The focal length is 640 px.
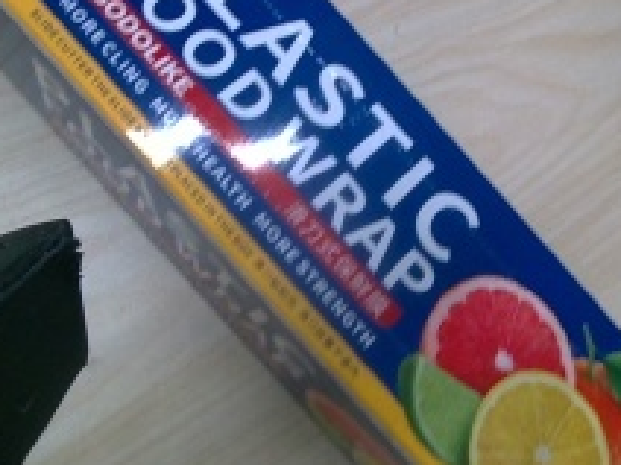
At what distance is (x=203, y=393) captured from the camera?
15.8 cm

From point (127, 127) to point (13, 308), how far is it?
46 mm

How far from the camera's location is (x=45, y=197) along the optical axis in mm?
156

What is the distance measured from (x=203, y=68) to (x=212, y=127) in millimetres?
11

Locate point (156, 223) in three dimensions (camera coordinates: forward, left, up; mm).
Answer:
(141, 34, 2)

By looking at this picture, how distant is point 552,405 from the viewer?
0.396ft

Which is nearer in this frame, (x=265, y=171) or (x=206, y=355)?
(x=265, y=171)

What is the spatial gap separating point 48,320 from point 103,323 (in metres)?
0.076

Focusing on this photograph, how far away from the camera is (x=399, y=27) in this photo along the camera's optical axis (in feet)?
0.623

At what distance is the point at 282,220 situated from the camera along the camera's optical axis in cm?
11.4

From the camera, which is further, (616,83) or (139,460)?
(616,83)

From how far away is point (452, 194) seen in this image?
4.86 inches

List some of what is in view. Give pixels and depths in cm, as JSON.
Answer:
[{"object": "box", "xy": [329, 232], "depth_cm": 11.5}]

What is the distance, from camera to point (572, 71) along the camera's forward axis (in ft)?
0.667

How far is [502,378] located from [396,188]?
0.133ft

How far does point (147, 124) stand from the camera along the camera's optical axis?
111mm

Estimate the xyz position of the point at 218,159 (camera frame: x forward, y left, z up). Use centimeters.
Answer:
(11.3, 1.6, 1.3)
